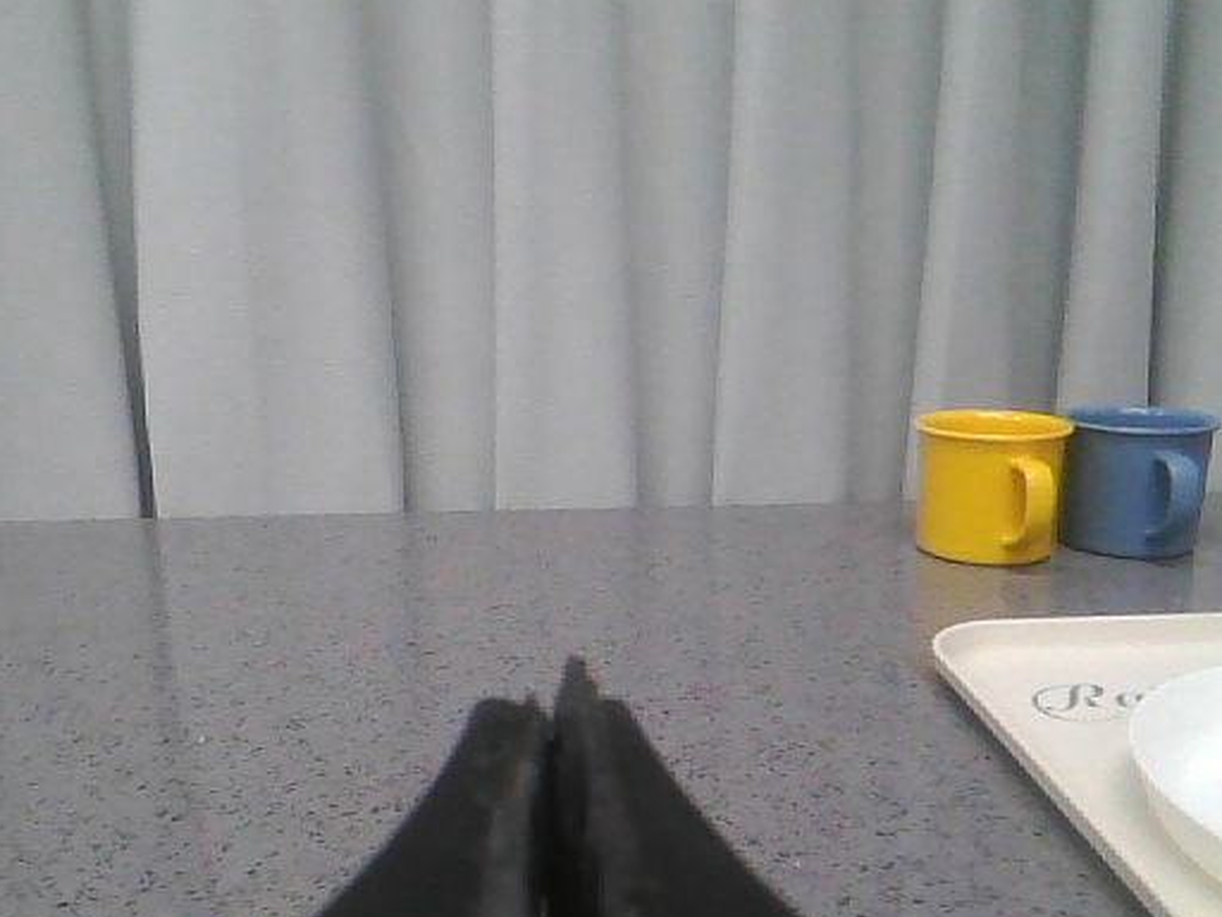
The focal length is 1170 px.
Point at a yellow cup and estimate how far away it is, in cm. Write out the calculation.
Pixel: (991, 462)
Endpoints: (920, 482), (1059, 491)
Size in pixels = √((1059 - 920)² + (491 - 482)²) = 139 px
Real size ≈ 7.0 cm
Depth = focal length · real size / size in pixels = 1170 · 7.0 / 139 = 58.9 cm
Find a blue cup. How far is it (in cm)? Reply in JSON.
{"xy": [1139, 459], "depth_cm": 58.1}
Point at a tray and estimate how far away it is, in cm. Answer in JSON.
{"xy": [1056, 686], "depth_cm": 43.7}
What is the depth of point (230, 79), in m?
0.654
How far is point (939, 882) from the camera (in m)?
0.316
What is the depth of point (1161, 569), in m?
0.584
